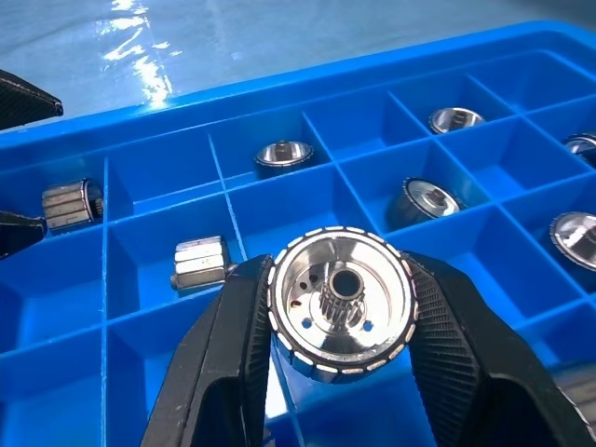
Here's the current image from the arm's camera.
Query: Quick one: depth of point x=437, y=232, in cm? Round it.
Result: 15 centimetres.
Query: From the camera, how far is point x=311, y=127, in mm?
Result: 183 millimetres.
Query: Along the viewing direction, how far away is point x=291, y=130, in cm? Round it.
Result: 19 centimetres.
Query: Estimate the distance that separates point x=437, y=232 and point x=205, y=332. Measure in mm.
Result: 117 millimetres.
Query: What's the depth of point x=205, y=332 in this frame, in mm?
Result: 68 millimetres.
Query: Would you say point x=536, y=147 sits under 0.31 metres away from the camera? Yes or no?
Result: Yes.
